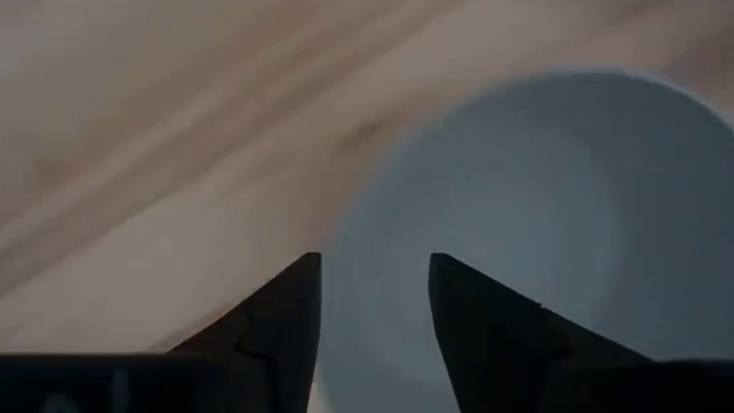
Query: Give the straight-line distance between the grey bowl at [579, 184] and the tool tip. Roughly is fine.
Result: About 5 inches straight-line.
